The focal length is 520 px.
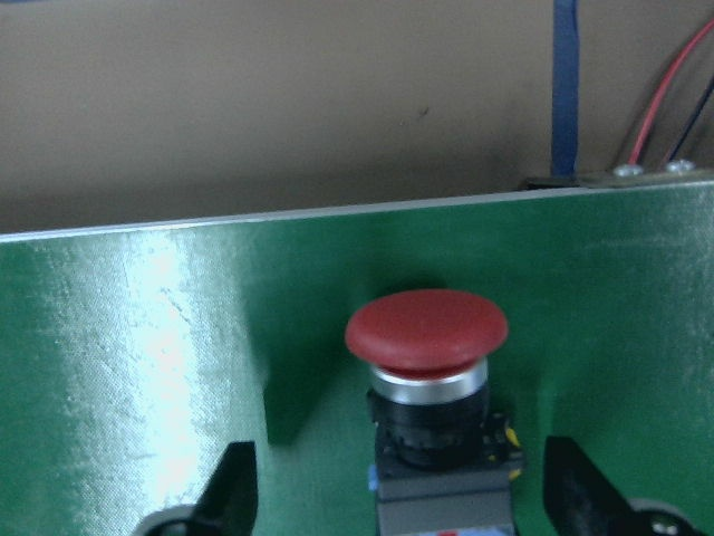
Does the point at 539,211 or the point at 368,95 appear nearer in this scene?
the point at 539,211

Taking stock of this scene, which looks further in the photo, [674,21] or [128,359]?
[674,21]

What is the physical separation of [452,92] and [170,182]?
0.12 meters

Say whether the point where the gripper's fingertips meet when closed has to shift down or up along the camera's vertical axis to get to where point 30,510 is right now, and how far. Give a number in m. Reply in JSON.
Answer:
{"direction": "down", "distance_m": 0.019}

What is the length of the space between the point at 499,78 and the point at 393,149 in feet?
0.16

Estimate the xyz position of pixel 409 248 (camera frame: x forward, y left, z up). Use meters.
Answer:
(0.145, -0.014, 0.005)

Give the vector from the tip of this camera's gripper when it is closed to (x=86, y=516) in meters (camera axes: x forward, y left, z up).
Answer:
(0.002, 0.097, -0.020)

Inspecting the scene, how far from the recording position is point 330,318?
0.489 ft

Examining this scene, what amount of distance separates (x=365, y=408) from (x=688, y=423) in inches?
3.79

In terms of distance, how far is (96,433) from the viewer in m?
0.16

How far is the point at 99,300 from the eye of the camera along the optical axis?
0.15m

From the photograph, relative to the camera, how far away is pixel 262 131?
20.6 centimetres

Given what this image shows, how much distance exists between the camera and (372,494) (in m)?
0.16

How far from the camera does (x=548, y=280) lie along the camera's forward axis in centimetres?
14.6

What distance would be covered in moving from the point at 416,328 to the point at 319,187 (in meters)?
0.10

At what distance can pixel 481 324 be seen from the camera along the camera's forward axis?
5.01 inches

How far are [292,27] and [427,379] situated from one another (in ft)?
0.48

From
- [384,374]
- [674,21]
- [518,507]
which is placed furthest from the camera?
[674,21]

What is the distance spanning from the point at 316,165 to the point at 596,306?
117 millimetres

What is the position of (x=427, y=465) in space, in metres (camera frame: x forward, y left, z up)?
(0.134, -0.018, -0.051)

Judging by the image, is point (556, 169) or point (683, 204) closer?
point (683, 204)

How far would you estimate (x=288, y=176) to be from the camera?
0.21m

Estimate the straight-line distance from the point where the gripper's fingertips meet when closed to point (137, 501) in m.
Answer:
0.08

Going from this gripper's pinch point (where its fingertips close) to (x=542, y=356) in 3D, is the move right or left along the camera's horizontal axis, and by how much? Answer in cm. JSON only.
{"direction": "right", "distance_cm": 4.1}

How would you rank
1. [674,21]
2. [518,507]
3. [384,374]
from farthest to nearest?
1. [674,21]
2. [518,507]
3. [384,374]

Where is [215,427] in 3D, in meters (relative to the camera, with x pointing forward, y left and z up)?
(0.156, 0.043, -0.048)

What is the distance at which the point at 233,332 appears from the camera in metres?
0.15
